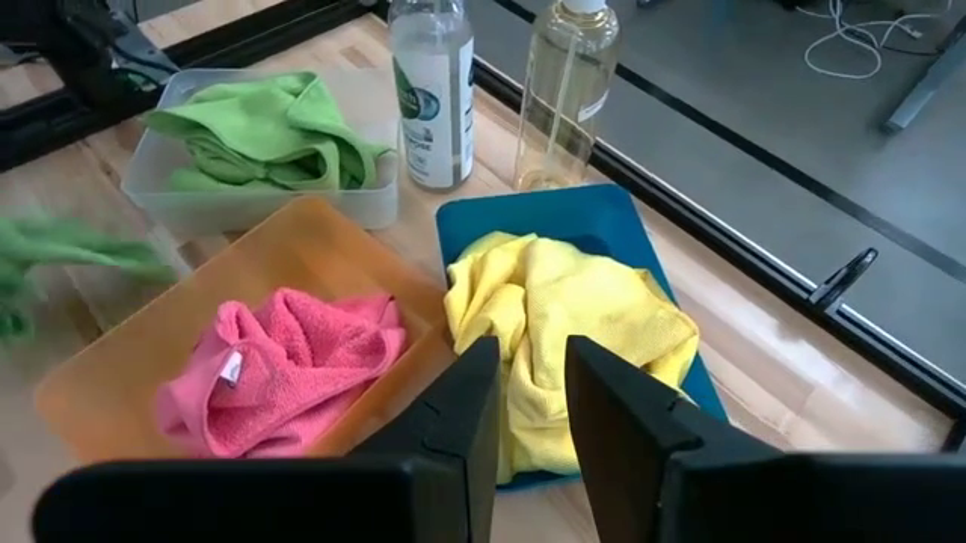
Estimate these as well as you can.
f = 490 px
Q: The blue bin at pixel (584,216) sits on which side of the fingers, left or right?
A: To line up with the blue bin at pixel (584,216), the gripper must shift right.
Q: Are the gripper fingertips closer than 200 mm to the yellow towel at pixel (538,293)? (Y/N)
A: N.
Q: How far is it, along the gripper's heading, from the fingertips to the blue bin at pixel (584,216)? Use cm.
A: Along the gripper's pointing direction, the blue bin at pixel (584,216) lies ahead of the fingertips by 39 cm.
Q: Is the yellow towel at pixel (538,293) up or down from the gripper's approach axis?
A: For pointing at the yellow towel at pixel (538,293), the required vertical shift in the end effector's frame is down.
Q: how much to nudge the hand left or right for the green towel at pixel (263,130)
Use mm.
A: The lateral move that lines the hand up with the green towel at pixel (263,130) is 225 mm to the left.
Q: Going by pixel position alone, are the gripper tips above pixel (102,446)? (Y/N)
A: Y.
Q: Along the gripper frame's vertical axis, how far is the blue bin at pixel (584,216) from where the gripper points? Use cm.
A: The gripper's vertical error to the blue bin at pixel (584,216), expressed in its own frame, is 7 cm down.
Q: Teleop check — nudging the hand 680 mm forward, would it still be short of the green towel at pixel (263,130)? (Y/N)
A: N.
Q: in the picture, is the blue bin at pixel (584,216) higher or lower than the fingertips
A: In the picture, the blue bin at pixel (584,216) appears higher than the fingertips.
